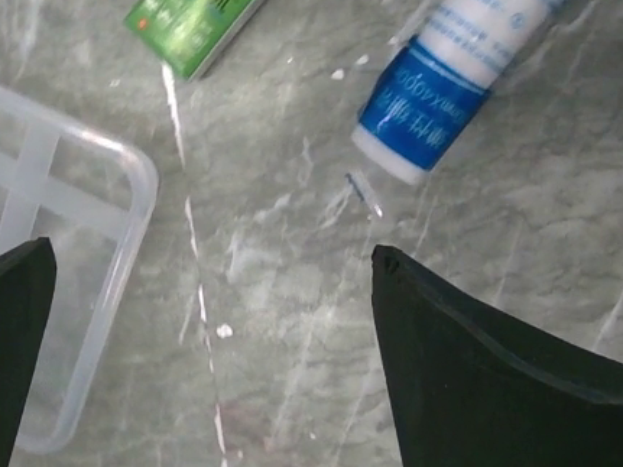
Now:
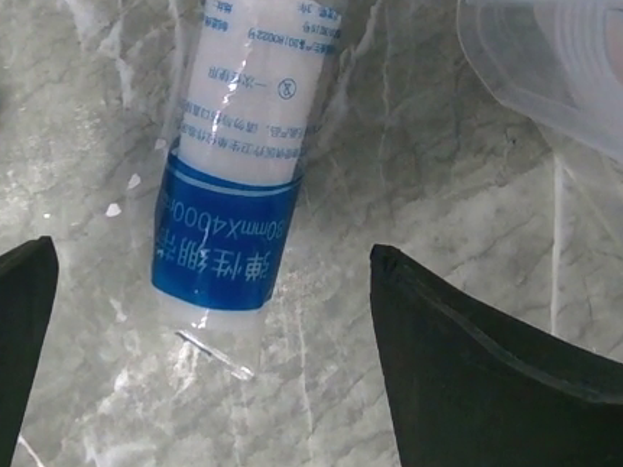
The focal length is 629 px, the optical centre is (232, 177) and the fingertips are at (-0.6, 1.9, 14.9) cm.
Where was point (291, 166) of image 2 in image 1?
[492, 78]
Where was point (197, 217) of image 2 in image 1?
[415, 84]
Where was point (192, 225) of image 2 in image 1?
[408, 89]
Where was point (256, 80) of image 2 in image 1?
[501, 5]
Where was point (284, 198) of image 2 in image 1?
[476, 99]
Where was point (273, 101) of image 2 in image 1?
[504, 25]
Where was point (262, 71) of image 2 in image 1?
[507, 1]
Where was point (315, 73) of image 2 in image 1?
[539, 20]
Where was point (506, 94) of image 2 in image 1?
out of view
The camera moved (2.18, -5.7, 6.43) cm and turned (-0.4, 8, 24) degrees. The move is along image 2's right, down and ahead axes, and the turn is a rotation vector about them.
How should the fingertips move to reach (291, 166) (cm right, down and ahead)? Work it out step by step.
In image 1: (492, 78)
Lens distortion: small
Corrected for the turn = (492, 78) rotated by (0.4, -8, -24) degrees = (337, 2)
Shift in y = 2 − 166 = -164 px
Pixels from centre = 2 − 177 = -175 px
Depth = (focal length × move down − pixels from centre × move ahead) / shift = (629 × (-5.7) − (-175) × 6.43) / (-164) = (-3585.3 − (-1125.25)) / (-164) = -2460.05 / (-164) = 15.0 cm
Right of the camera = (x − centre x) × depth / focal length = (291 − 232) × 15.0 / 629 = 1.4 cm
Down from the camera = (y − centre y) × depth / focal length = (166 − 177) × 15.0 / 629 = -0.3 cm
Offset = (right, down, depth) − fingertips = (1.4, -0.3, 15.0) − (-0.6, 1.9, 14.9) = (2.0, -2.2, 0.1) cm
Between the fingers? no
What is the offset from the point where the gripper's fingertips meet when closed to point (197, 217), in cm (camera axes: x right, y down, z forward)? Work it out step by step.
In image 1: (415, 84)
Lens distortion: small
Corrected for the turn = (415, 84) rotated by (0.4, -8, -24) degrees = (273, 35)
Shift in y = 35 − 217 = -182 px
Pixels from centre = 35 − 177 = -142 px
Depth = (focal length × move down − pixels from centre × move ahead) / shift = (629 × (-5.7) − (-142) × 6.43) / (-182) = (-3585.3 − (-913.06)) / (-182) = -2672.24 / (-182) = 14.7 cm
Right of the camera = (x − centre x) × depth / focal length = (197 − 232) × 14.7 / 629 = -0.8 cm
Down from the camera = (y − centre y) × depth / focal length = (217 − 177) × 14.7 / 629 = 0.9 cm
Offset = (right, down, depth) − fingertips = (-0.8, 0.9, 14.7) − (-0.6, 1.9, 14.9) = (-0.2, -1.0, -0.2) cm
Between the fingers? maybe
